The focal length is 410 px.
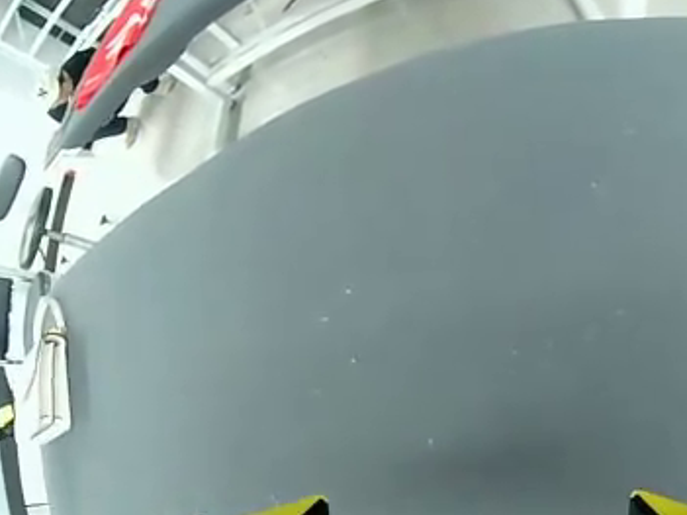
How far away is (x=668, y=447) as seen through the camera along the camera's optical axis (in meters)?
0.143

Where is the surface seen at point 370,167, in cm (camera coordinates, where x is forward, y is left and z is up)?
(29.4, -1.7, 6.5)

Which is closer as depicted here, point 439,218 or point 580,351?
point 580,351

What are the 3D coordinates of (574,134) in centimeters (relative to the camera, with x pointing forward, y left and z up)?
(22.4, -13.6, 8.5)

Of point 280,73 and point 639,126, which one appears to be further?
point 280,73

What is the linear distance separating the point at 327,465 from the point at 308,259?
140 mm

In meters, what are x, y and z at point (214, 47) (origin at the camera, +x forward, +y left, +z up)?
(1.822, 0.714, 1.047)

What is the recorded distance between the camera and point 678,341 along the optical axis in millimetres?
157

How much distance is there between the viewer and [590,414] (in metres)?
0.171

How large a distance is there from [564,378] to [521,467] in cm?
5.4

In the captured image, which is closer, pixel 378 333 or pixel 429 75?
pixel 378 333

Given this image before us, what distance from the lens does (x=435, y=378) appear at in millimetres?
222

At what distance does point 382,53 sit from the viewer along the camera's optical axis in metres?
1.445

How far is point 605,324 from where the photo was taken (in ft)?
0.596

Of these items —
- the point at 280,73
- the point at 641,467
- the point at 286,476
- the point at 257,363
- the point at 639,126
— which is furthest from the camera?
the point at 280,73

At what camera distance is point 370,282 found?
0.866ft

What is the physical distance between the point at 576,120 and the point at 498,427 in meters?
0.198

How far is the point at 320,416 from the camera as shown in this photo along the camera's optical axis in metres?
0.256

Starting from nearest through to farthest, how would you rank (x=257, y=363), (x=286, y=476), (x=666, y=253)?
(x=666, y=253) → (x=286, y=476) → (x=257, y=363)

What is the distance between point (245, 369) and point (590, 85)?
31.7 centimetres

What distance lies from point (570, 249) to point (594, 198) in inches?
1.40

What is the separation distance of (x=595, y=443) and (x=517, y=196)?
149 mm

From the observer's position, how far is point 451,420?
21.0 cm
